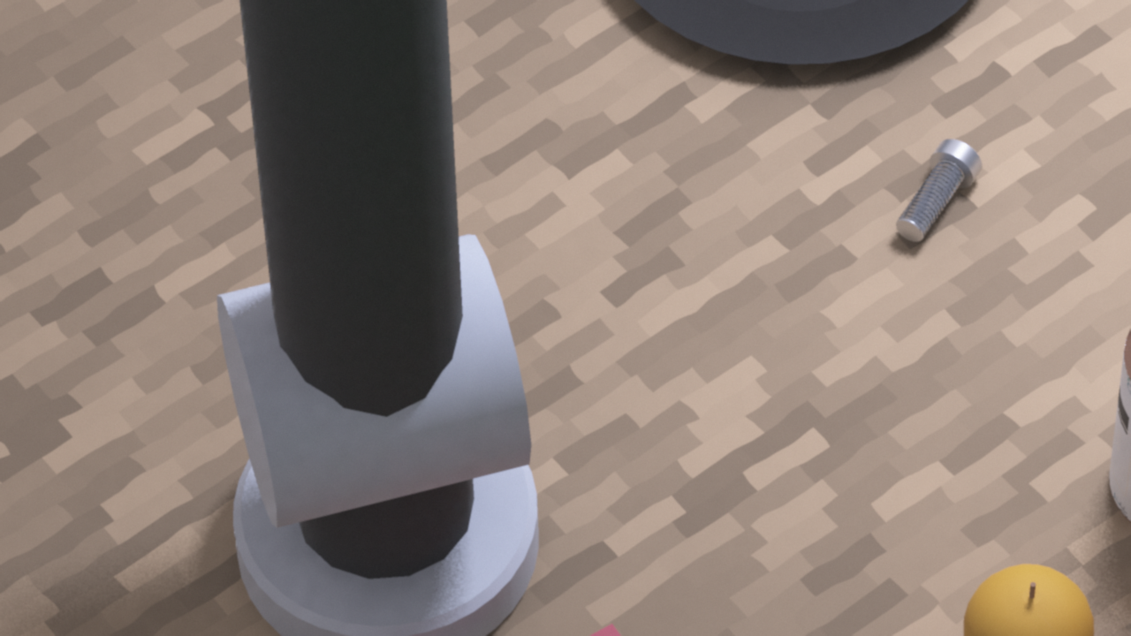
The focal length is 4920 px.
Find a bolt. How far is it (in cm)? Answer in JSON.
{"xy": [939, 186], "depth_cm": 244.6}
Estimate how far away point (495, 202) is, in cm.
247.0
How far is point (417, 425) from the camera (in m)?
2.192
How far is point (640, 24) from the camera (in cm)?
253.6
